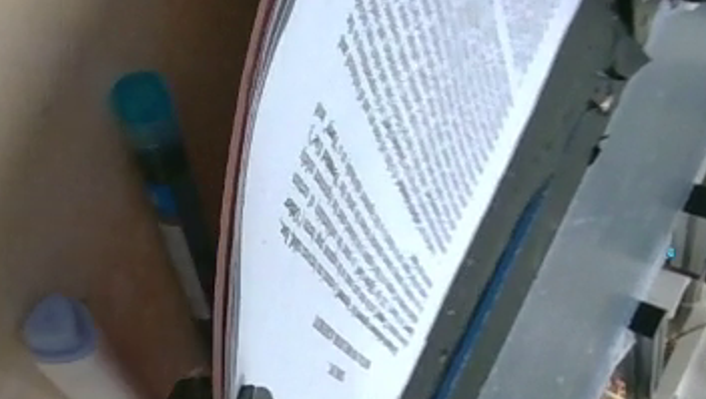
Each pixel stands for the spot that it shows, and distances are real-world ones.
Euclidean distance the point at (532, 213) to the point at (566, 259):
4.3 in
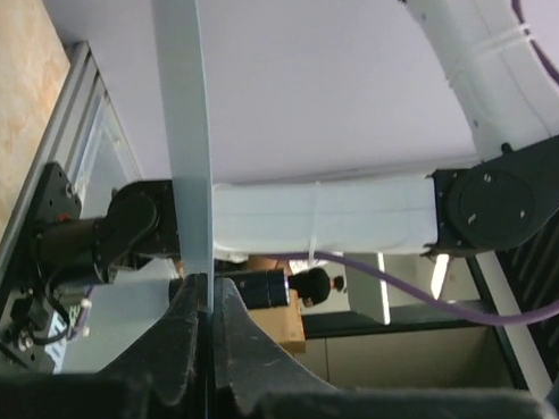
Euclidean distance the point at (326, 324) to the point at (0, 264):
155.2 in
